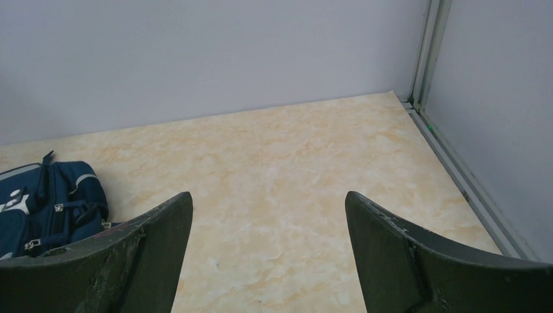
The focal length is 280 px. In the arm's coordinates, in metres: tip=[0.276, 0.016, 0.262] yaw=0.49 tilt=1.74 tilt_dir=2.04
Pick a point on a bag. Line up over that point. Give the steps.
Bag: pixel (54, 212)
Where the gripper would land: below the picture
Offset right in the picture: about -0.351 m
Offset up in the picture: about 0.166 m
Picture right, in the arm's axes = (cos(yaw), sin(yaw)) = (cos(0.49), sin(0.49)) = (0.882, 0.471)
Picture up, in the arm's axes = (-sin(yaw), cos(yaw)) = (-0.471, 0.882)
Move = offset right * picture right + offset up * picture up = -0.351 * (0.882, 0.471) + 0.166 * (-0.471, 0.882) = (-0.388, -0.019) m
Goal = tip + move = (0.276, 0.016) + (-0.388, -0.019) = (-0.112, -0.003) m
Distance to move = sqrt((-0.388)^2 + (-0.019)^2) = 0.388 m
Lined up before the move (within 0.02 m)? 0.388 >= 0.02, so no
